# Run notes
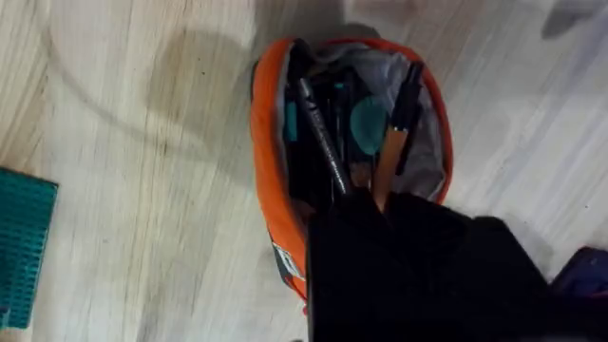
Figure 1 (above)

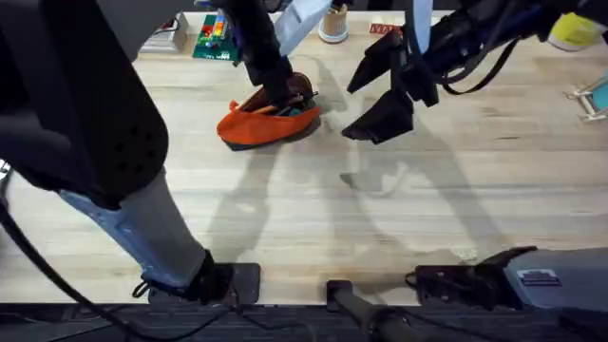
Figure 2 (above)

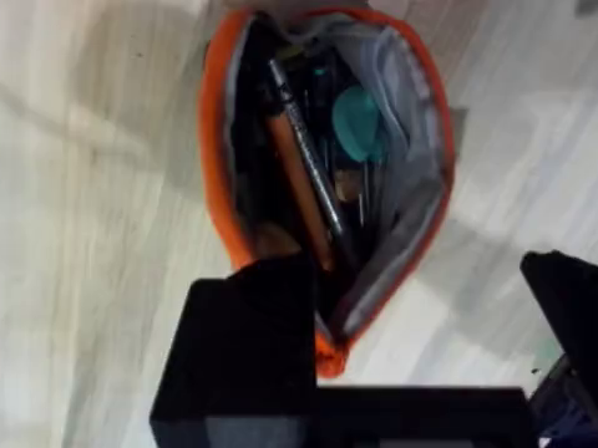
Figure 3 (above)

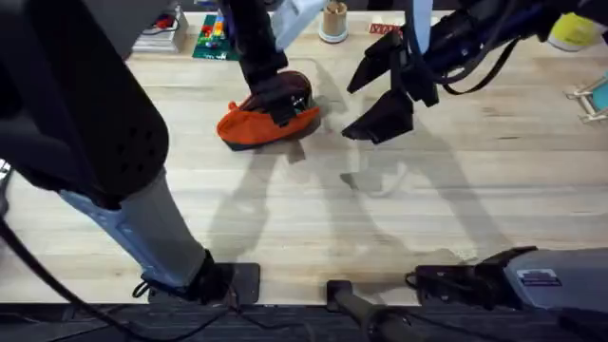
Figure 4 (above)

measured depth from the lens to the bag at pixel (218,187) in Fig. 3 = 201 millimetres
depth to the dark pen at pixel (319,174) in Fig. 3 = 250 millimetres
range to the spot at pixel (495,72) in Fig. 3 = 282 millimetres
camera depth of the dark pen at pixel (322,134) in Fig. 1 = 233 millimetres
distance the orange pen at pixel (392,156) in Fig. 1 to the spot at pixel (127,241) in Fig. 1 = 234 millimetres
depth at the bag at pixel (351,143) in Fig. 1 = 237 millimetres
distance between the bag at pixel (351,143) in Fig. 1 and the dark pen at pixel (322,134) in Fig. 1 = 22 millimetres
